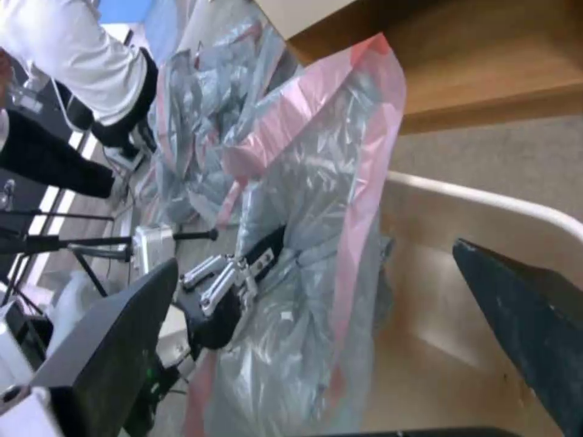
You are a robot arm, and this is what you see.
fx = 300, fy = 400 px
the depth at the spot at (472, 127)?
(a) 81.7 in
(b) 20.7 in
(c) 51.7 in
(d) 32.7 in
b
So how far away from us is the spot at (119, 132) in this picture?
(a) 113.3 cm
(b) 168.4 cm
b
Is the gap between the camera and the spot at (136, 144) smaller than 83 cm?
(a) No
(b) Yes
a
